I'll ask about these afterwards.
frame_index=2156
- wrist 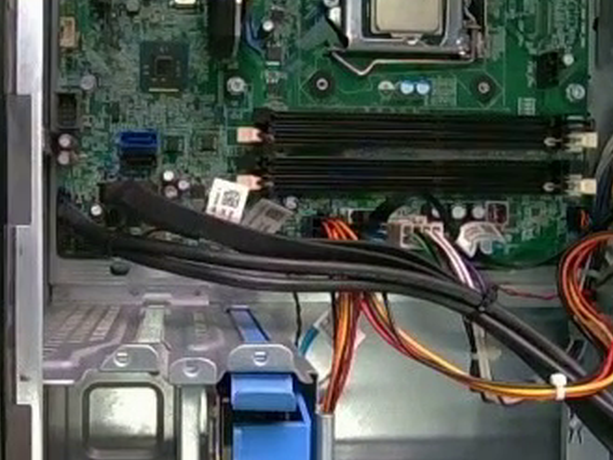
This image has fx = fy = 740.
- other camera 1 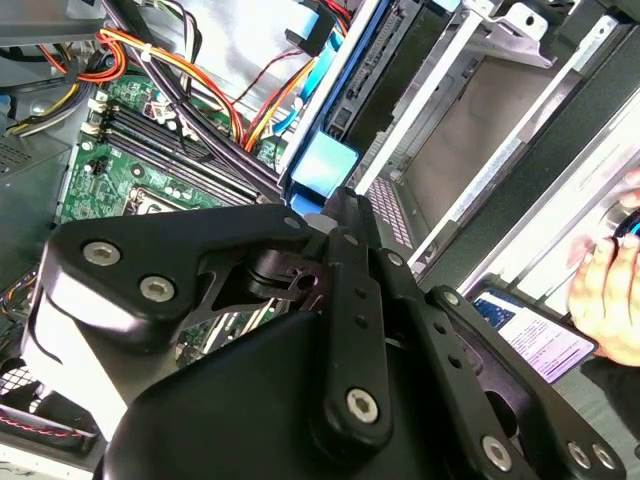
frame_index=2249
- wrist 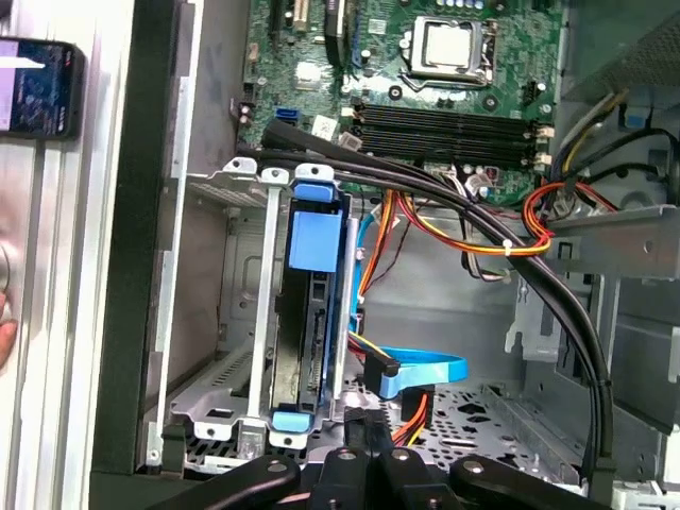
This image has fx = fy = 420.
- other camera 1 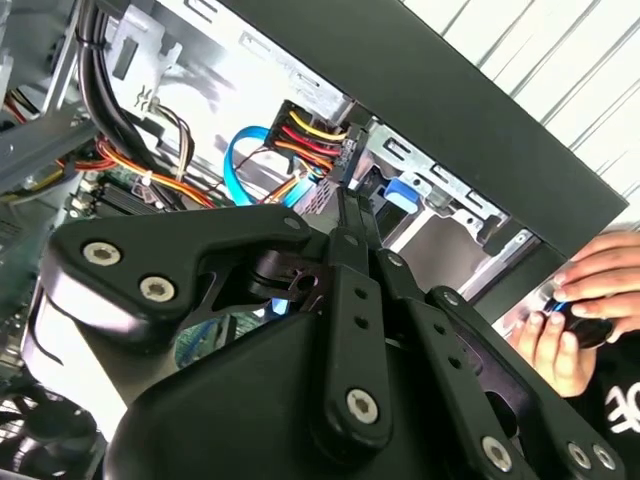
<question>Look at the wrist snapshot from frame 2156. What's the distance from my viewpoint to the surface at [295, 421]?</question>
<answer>Approximately 20 centimetres</answer>
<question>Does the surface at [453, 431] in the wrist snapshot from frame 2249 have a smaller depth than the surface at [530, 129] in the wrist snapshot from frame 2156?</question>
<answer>Yes</answer>
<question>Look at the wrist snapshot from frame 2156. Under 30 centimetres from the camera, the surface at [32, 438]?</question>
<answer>Yes</answer>
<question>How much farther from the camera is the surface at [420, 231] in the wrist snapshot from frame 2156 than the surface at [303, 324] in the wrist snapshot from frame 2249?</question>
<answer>13 centimetres</answer>
